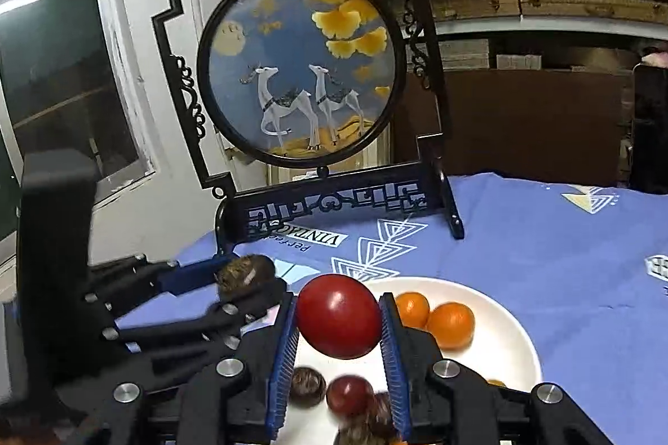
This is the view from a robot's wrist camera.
breadth of the glossy red round fruit seen at 338,315 - 28 mm
camera depth of the glossy red round fruit seen at 338,315 - 106 mm
the round white plate seen at 500,341 depth estimate - 277 mm
